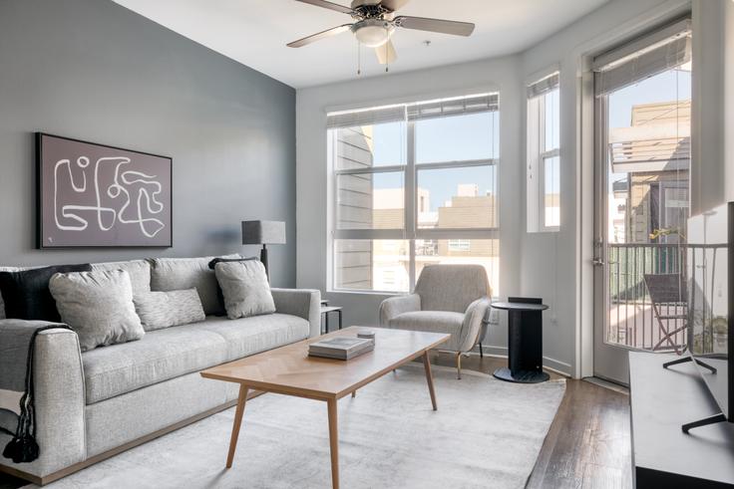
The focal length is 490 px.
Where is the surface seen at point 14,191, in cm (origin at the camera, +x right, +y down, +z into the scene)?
(-207, -31, 287)

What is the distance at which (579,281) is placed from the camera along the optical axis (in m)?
3.72

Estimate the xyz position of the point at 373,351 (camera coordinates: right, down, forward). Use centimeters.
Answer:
(4, 58, 266)

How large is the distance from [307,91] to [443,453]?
420 cm

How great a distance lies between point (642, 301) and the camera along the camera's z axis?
339 cm

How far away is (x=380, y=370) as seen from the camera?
88.2 inches

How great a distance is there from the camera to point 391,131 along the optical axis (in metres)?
5.12

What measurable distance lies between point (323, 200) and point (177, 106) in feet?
6.07

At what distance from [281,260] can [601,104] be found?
3.32m

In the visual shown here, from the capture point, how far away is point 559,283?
154 inches

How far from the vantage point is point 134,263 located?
128 inches

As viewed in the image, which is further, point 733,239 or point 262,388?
point 262,388

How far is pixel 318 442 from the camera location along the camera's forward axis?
2.48m

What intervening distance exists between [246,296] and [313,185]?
6.73 feet

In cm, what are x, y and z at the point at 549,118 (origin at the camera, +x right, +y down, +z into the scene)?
(159, -110, 426)

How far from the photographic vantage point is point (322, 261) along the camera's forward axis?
5312mm

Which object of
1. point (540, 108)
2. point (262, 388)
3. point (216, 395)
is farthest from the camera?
point (540, 108)

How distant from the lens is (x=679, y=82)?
3.08 meters

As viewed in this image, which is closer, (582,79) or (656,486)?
(656,486)

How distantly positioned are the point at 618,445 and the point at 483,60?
347cm

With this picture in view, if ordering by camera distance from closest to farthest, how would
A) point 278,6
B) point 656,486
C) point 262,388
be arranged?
1. point 656,486
2. point 262,388
3. point 278,6

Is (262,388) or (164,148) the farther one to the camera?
(164,148)

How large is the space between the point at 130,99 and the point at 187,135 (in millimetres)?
572
